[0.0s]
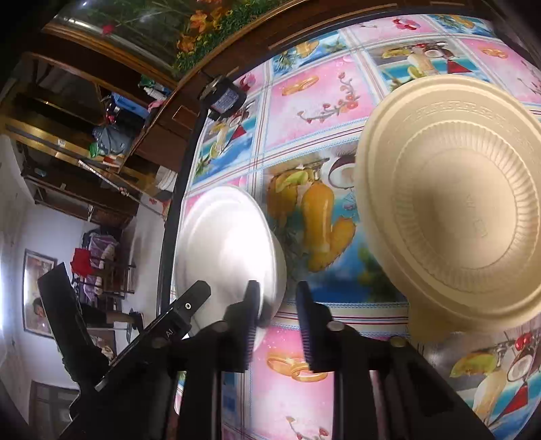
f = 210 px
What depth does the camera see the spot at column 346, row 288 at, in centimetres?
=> The z-distance from the camera to the spot at column 346, row 288 is 13.1 centimeters.
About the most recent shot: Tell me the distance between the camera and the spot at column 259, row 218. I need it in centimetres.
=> In camera coordinates, the spot at column 259, row 218 has a depth of 12.5 centimeters.
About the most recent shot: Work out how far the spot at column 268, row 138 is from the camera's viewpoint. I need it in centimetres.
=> Along the camera's viewing axis, the spot at column 268, row 138 is 21.6 centimeters out.
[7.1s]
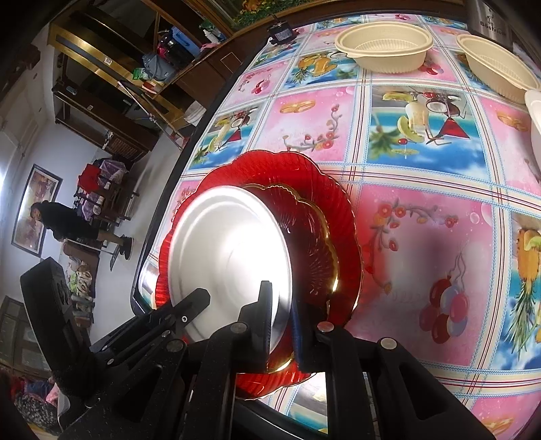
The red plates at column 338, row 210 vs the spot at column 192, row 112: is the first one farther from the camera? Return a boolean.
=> false
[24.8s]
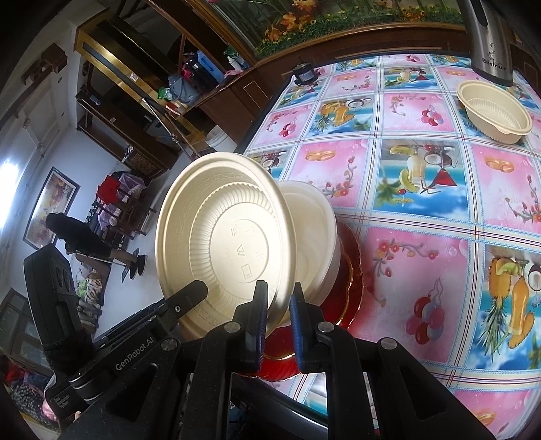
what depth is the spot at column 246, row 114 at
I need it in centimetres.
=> Seen from the camera, the spot at column 246, row 114 lies at a depth of 142.2 centimeters.
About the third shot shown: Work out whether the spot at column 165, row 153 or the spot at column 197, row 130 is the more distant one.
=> Between the spot at column 165, row 153 and the spot at column 197, row 130, the object deeper in the scene is the spot at column 165, row 153.
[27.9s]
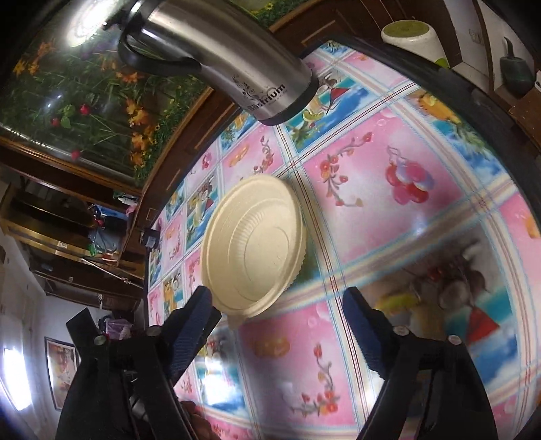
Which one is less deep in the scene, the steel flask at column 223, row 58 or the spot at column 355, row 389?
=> Between the steel flask at column 223, row 58 and the spot at column 355, row 389, the one that comes first in depth is the spot at column 355, row 389.
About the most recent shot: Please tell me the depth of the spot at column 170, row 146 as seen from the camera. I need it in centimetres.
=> The picture puts the spot at column 170, row 146 at a depth of 104.0 centimeters.
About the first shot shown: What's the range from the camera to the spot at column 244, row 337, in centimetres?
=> The spot at column 244, row 337 is at a depth of 7.4 centimeters.
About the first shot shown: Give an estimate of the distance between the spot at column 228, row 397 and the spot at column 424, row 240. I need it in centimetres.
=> The straight-line distance between the spot at column 228, row 397 and the spot at column 424, row 240 is 22.4 centimeters.
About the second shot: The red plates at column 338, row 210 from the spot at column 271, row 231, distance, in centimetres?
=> The segment joining the red plates at column 338, row 210 and the spot at column 271, row 231 has a length of 4.5 centimeters.
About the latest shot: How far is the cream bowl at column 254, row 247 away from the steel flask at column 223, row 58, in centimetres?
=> The distance from the cream bowl at column 254, row 247 to the steel flask at column 223, row 58 is 24.3 centimeters.
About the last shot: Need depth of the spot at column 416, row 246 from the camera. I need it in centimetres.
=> From the look of it, the spot at column 416, row 246 is 13.1 centimeters from the camera.
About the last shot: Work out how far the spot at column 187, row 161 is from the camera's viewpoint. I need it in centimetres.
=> The estimated depth of the spot at column 187, row 161 from the camera is 118.8 centimeters.
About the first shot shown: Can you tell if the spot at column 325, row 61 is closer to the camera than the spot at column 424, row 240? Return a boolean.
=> false
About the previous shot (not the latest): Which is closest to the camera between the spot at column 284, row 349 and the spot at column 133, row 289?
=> Of the spot at column 133, row 289 and the spot at column 284, row 349, the one nearer the lens is the spot at column 284, row 349.
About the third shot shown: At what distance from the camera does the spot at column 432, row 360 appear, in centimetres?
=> The camera sees the spot at column 432, row 360 at a depth of 12.2 centimeters.
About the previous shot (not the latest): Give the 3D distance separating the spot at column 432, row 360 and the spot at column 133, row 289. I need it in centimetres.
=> The real-world distance between the spot at column 432, row 360 and the spot at column 133, row 289 is approximately 286.9 centimeters.
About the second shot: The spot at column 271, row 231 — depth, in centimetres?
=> Looking through the camera, the spot at column 271, row 231 is about 11.3 centimeters away.
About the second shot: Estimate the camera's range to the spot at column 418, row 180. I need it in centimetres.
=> The spot at column 418, row 180 appears at a camera distance of 13.9 centimeters.
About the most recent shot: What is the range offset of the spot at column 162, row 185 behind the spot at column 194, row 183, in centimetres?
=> The distance from the camera to the spot at column 162, row 185 minus the distance to the spot at column 194, row 183 comes out to 82.5 centimeters.
